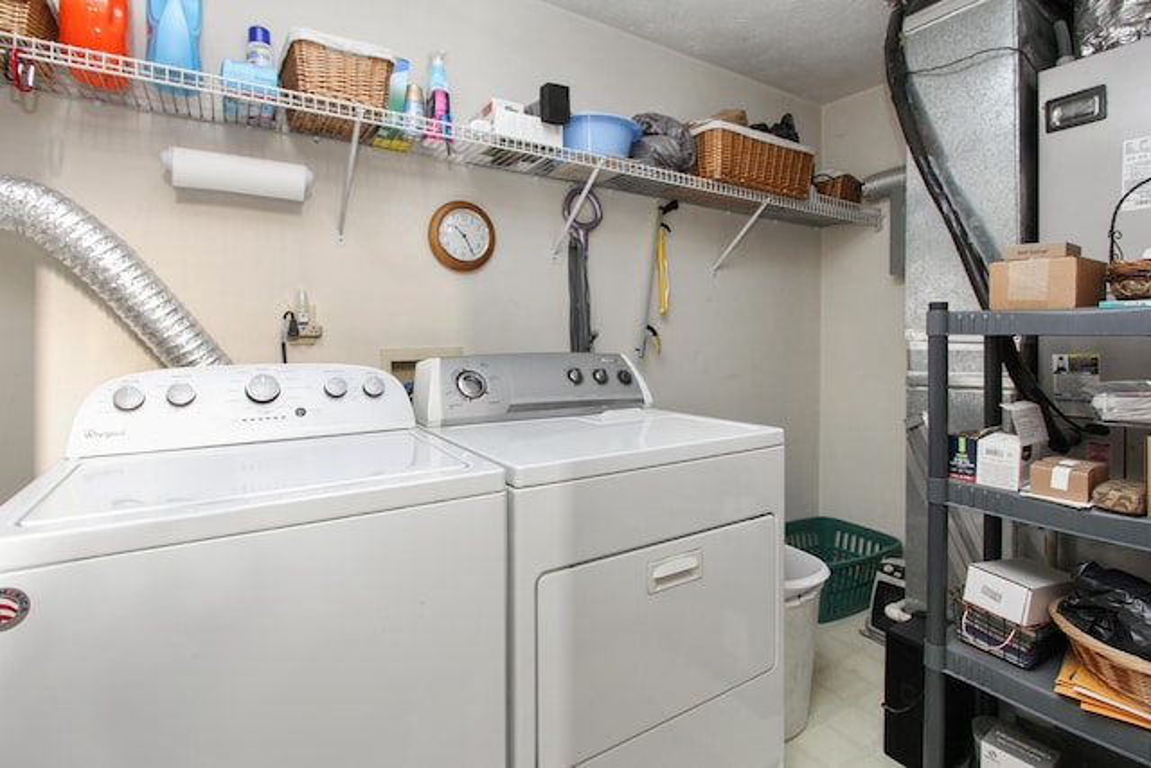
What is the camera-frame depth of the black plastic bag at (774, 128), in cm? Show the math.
Edge pixels: (749, 125), (799, 141)
Actual span across the line of sight ≈ 22.3 cm
Span in pixels = sqrt((799 - 749)^2 + (141 - 125)^2) = 52 px
Focal length ≈ 590 px
Depth = focal length * actual span / span in pixels = 590 * 22.3 / 52 = 253.0 cm
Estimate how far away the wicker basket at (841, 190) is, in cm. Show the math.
Edge pixels: (813, 181), (862, 191)
Actual span across the line of sight ≈ 23.3 cm
Span in pixels = sqrt((862 - 813)^2 + (191 - 181)^2) = 50 px
Depth = focal length * actual span / span in pixels = 590 * 23.3 / 50 = 274.9 cm
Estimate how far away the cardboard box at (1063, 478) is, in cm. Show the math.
Edge pixels: (1029, 467), (1108, 478)
Actual span across the line of sight ≈ 16.8 cm
Span in pixels = sqrt((1108 - 1029)^2 + (478 - 467)^2) = 80 px
Depth = focal length * actual span / span in pixels = 590 * 16.8 / 80 = 123.9 cm
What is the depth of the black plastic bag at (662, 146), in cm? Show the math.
Edge pixels: (630, 153), (695, 152)
Actual span across the line of sight ≈ 23.7 cm
Span in pixels = sqrt((695 - 630)^2 + (153 - 152)^2) = 65 px
Depth = focal length * actual span / span in pixels = 590 * 23.7 / 65 = 215.1 cm
